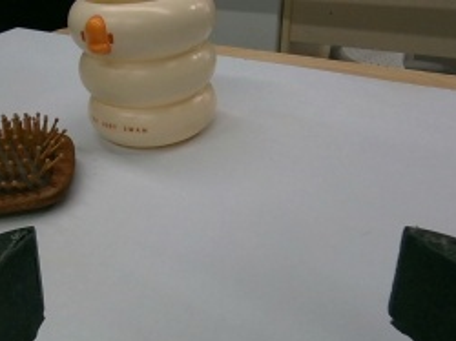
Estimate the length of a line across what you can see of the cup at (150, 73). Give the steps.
Actual span ≈ 9.4 cm
Edges: (81, 73), (212, 73)
Span in pixels = 212 - 81 = 131 px
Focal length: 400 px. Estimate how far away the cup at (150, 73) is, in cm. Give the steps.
Distance = focal length · actual span / span in pixels = 400 · 9.4 / 131 = 28.7 cm
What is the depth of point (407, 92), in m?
0.348
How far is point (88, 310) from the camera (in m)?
0.189
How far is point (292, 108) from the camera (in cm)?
33.9
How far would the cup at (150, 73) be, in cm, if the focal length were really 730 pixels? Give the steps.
Distance = focal length · actual span / span in pixels = 730 · 9.4 / 131 = 52.4 cm
